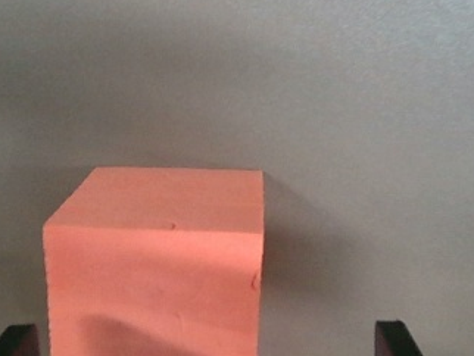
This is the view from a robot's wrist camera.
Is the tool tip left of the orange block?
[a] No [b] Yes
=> a
